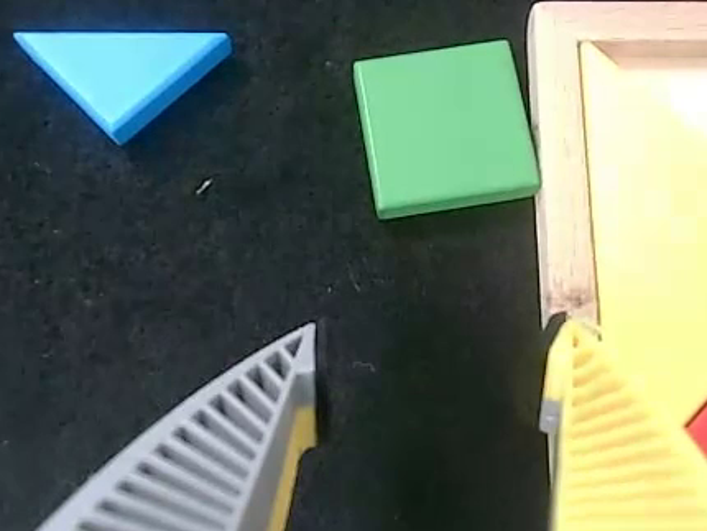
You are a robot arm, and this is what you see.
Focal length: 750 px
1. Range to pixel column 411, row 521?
5.9in
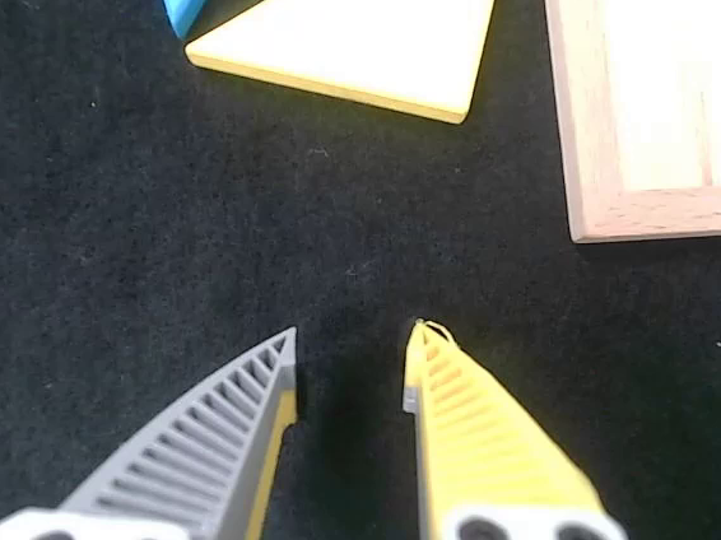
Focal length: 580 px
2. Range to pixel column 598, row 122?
5.5in
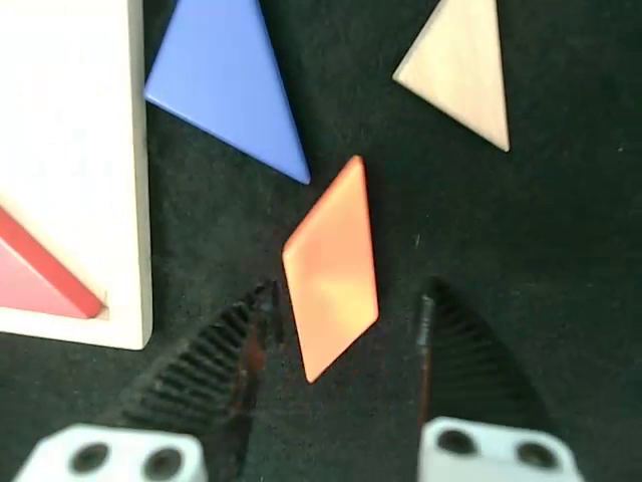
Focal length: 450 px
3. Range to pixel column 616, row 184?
5.1in
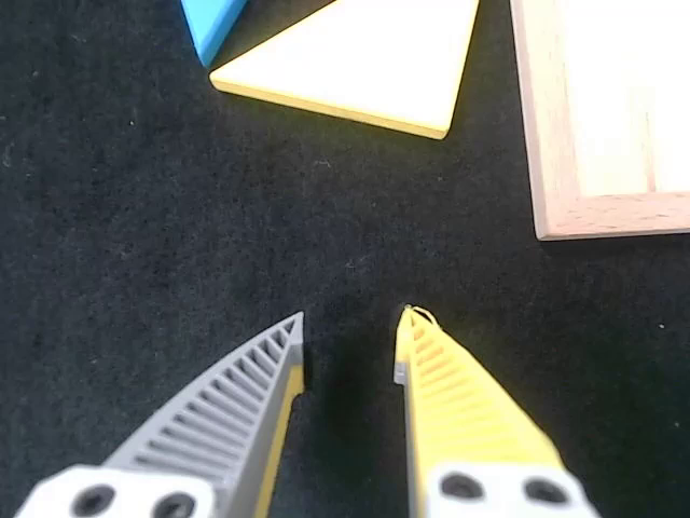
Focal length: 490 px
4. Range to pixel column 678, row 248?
5.3in
